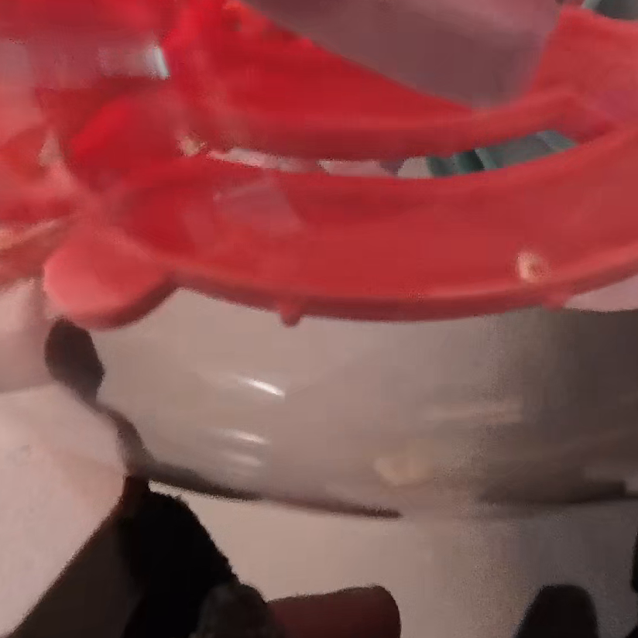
less depth (the spot at 595,23 vs the spot at 581,263): the spot at 581,263
less depth (the spot at 68,329 vs the spot at 548,565): the spot at 68,329
the spot at 254,475 observed depth: 6.8 cm
the spot at 274,217 depth: 5.3 cm
spatial distance the spot at 68,329 to the spot at 595,23: 6.7 cm
